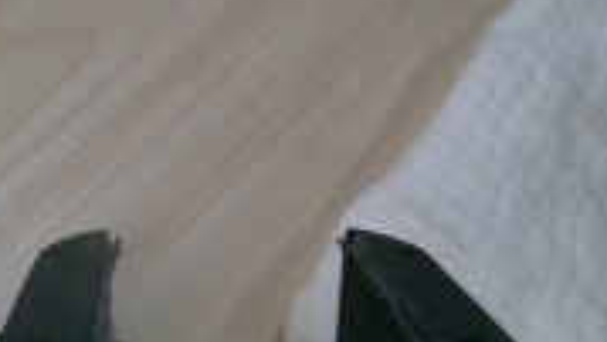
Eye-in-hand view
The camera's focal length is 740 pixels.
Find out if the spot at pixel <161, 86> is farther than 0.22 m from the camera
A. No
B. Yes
A
